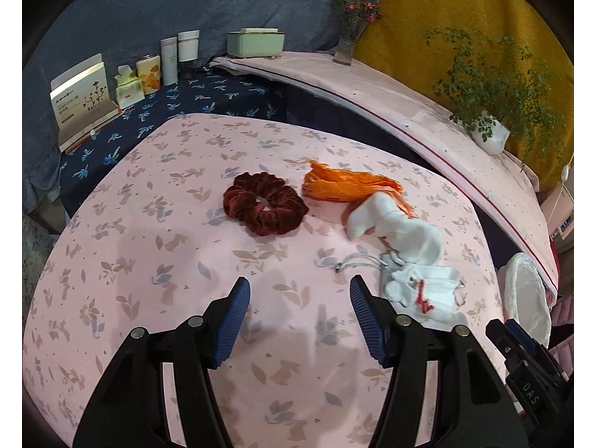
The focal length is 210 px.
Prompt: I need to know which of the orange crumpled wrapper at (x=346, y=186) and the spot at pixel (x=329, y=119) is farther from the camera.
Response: I think the spot at pixel (x=329, y=119).

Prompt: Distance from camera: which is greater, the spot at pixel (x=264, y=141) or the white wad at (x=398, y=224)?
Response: The spot at pixel (x=264, y=141), it's more distant.

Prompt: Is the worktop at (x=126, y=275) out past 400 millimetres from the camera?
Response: No.

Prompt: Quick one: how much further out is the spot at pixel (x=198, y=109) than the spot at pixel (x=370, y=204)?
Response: Approximately 243 millimetres.

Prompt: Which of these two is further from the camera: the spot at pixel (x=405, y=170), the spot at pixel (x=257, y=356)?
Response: The spot at pixel (x=405, y=170) sits farther back.

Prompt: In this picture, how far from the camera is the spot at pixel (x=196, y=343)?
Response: It's about 61 millimetres away.

